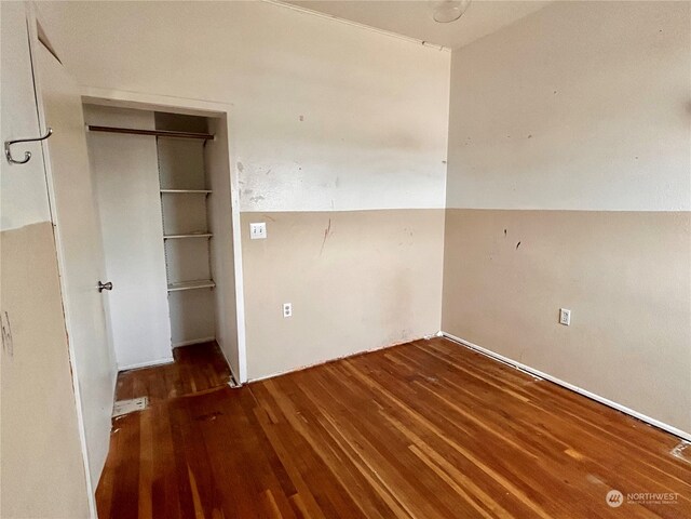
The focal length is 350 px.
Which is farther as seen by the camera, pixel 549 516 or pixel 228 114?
pixel 228 114

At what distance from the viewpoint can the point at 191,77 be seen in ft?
7.32

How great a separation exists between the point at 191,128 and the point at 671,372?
13.2 ft

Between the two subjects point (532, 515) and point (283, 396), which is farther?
point (283, 396)

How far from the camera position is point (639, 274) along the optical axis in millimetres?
2176

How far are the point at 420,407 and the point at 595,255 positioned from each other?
1.56 meters

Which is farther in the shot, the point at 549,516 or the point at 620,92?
the point at 620,92

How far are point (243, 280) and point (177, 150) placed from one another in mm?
1515

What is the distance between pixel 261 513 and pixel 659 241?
102 inches

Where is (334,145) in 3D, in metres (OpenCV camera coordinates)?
(-0.09, -0.90, 2.80)

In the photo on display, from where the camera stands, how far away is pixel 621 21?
6.97ft

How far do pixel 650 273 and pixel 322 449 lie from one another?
2.21 m

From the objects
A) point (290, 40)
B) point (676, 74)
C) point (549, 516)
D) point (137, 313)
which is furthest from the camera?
point (137, 313)

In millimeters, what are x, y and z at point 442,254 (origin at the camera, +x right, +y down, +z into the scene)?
(975, -49, 3561)

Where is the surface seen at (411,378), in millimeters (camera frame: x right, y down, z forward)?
(523, 939, 2777)

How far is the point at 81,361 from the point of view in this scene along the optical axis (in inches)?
60.6

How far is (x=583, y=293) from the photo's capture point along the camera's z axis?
8.09 ft

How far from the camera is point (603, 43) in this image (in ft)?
7.28

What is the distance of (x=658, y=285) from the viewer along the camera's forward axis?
2.10m

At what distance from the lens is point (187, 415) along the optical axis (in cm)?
230

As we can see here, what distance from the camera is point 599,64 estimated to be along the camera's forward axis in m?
2.25

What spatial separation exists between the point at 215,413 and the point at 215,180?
1778 mm

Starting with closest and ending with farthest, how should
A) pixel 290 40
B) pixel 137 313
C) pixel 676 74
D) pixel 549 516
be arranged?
pixel 549 516
pixel 676 74
pixel 290 40
pixel 137 313
